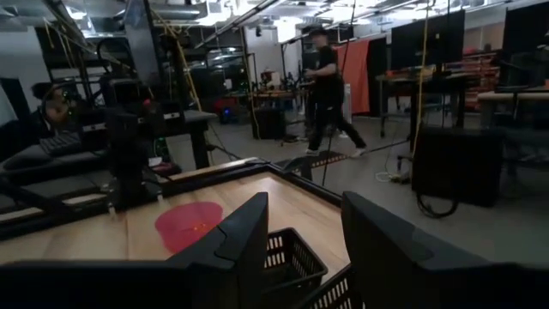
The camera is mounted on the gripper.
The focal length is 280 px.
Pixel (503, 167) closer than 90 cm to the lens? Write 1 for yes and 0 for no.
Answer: 0
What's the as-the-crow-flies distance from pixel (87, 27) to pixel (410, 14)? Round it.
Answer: 535 cm
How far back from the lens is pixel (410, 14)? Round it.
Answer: 476 cm
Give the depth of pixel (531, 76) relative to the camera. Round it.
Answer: 214 cm
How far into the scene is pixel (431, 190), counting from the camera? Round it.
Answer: 219 cm
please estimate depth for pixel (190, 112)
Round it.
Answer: 133 cm
